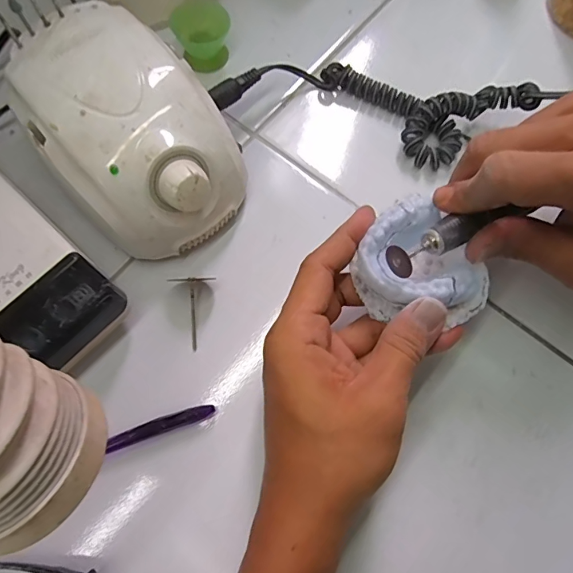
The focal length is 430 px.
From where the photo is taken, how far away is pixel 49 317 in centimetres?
22.3

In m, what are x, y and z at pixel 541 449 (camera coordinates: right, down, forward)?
(0.159, 0.102, 0.264)

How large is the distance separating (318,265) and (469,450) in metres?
0.15

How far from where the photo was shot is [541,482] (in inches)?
10.20

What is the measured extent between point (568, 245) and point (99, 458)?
24.1 centimetres

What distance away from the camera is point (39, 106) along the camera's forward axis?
242 millimetres

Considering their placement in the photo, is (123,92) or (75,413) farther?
(123,92)

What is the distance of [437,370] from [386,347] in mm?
81

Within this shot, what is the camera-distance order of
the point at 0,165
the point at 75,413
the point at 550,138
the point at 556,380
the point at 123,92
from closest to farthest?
1. the point at 75,413
2. the point at 550,138
3. the point at 123,92
4. the point at 556,380
5. the point at 0,165

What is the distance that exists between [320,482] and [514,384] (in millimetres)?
159

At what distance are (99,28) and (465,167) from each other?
0.728ft

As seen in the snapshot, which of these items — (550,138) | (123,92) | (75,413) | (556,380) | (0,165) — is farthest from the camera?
(0,165)

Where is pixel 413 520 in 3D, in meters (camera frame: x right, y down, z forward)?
(0.075, 0.139, 0.249)

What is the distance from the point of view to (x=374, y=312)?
0.24 meters

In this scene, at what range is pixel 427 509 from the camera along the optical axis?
25.2cm

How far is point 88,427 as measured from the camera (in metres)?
0.15

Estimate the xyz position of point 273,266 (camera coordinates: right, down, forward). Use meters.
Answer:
(-0.009, -0.014, 0.302)

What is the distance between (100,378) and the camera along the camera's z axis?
0.27 meters

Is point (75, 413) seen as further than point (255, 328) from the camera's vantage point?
No

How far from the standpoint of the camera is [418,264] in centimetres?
25.0

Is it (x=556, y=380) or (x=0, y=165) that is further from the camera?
(x=0, y=165)

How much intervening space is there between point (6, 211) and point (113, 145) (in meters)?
0.07

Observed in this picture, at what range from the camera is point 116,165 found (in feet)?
0.79
